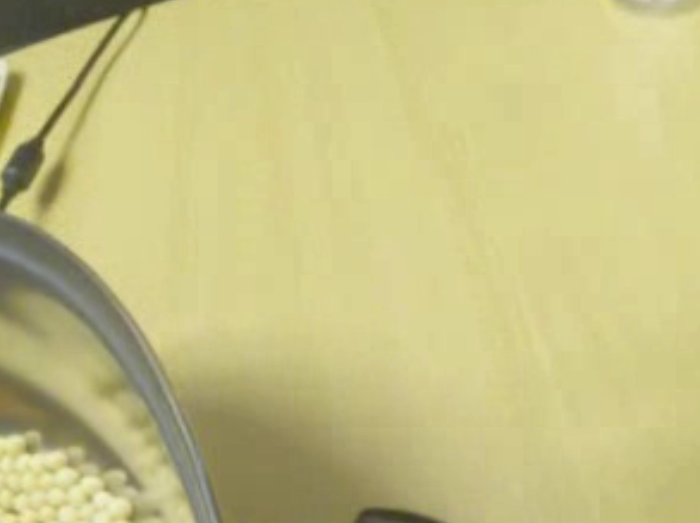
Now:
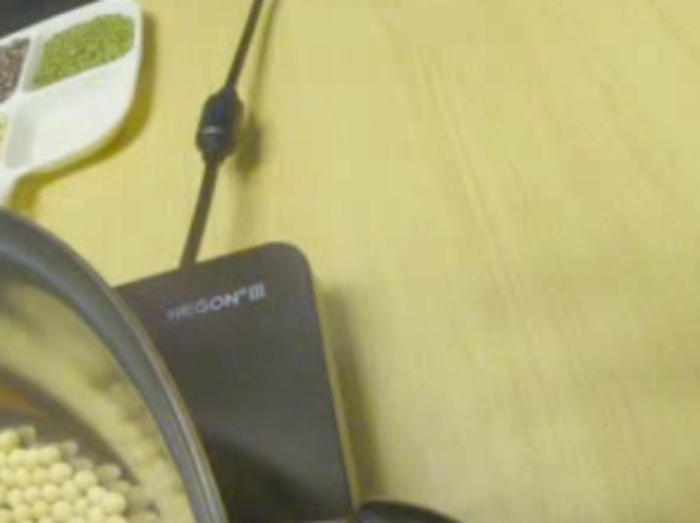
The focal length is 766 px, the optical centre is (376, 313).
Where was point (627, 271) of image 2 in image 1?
[279, 278]
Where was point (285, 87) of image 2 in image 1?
[91, 134]
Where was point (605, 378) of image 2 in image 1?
[235, 361]
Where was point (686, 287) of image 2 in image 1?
[322, 292]
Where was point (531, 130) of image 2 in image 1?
[249, 166]
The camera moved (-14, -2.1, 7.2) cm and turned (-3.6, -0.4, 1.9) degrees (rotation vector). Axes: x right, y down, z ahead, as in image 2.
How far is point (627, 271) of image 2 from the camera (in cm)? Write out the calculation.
Same point in image 1: (279, 278)
Lens distortion: too large to triangulate
Estimated depth ≈ 28.3 cm
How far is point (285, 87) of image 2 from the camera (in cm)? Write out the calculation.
Same point in image 1: (91, 134)
Lens distortion: too large to triangulate
Estimated depth ≈ 38.4 cm
